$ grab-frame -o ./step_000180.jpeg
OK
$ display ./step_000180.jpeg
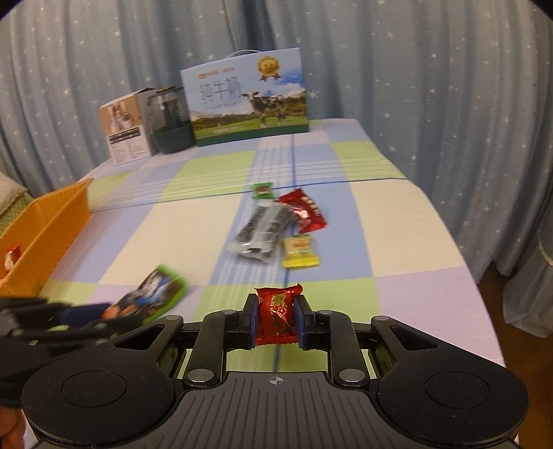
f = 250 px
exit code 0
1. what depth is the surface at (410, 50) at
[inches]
About 20.4 inches.
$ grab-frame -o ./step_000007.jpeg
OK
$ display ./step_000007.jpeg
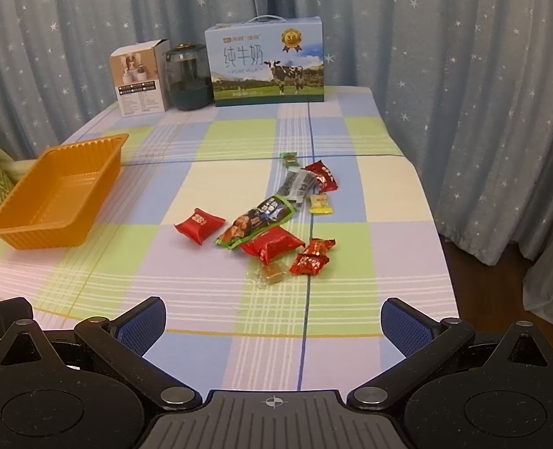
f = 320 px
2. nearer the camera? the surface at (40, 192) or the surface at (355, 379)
The surface at (355, 379).
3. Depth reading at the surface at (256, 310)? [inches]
About 13.5 inches.
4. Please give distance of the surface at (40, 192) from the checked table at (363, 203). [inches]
About 23.2 inches.
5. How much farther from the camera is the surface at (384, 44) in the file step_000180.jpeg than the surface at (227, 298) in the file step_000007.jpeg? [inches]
6.8 inches.
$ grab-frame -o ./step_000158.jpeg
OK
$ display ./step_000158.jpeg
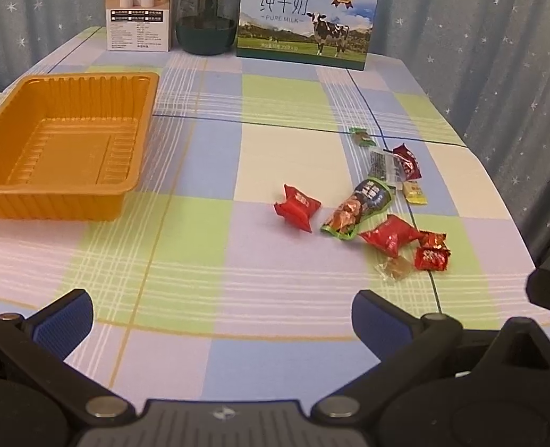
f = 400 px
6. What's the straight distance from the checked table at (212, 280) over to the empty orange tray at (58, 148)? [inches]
About 11.6 inches.
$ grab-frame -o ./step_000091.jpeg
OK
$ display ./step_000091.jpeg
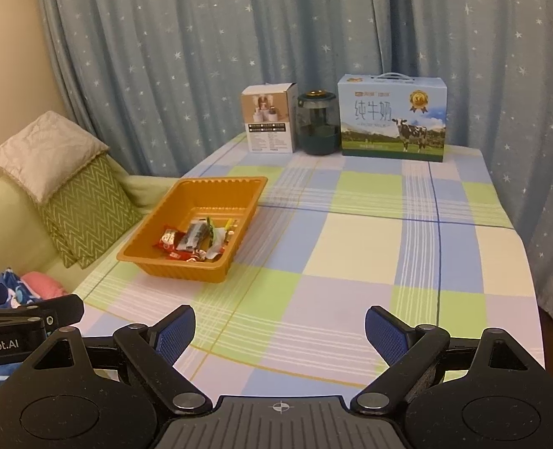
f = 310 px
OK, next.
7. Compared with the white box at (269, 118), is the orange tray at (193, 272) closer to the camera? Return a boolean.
True
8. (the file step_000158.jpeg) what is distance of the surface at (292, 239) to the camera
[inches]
About 16.3 inches.
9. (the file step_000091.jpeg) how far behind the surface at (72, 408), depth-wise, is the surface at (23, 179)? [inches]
About 34.5 inches.
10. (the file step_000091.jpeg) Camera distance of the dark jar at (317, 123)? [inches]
About 31.3 inches.
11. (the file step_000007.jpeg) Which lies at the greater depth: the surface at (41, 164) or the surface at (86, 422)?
The surface at (41, 164).
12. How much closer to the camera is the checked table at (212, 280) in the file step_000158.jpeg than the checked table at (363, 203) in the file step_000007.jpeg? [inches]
4.1 inches.
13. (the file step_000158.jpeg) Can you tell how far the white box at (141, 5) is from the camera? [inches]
About 25.9 inches.
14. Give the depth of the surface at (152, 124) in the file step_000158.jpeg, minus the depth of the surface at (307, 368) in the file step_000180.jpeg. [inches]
14.8 inches.
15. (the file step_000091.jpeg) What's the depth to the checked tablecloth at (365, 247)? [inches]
About 20.5 inches.
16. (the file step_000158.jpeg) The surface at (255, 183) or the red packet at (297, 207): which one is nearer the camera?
The red packet at (297, 207).
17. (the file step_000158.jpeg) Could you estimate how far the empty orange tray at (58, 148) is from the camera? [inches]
About 18.3 inches.
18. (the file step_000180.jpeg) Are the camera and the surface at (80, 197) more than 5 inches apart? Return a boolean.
True
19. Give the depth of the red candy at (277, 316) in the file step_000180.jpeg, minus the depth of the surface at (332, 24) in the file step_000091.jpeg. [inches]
-27.9 inches.
